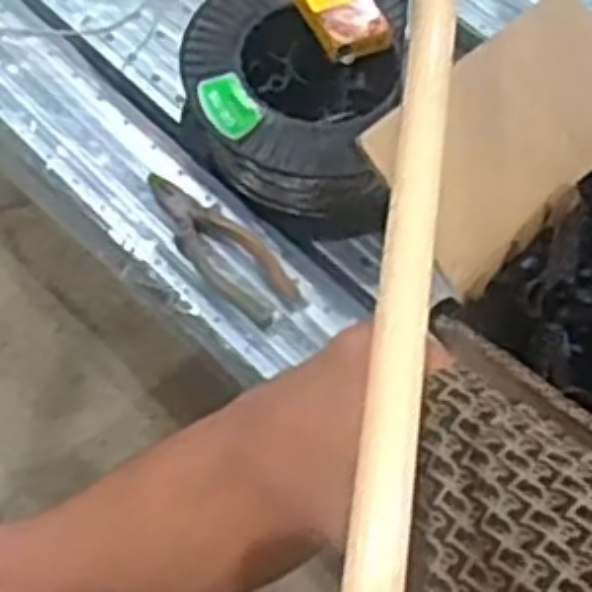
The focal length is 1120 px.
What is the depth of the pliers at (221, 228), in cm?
92.3
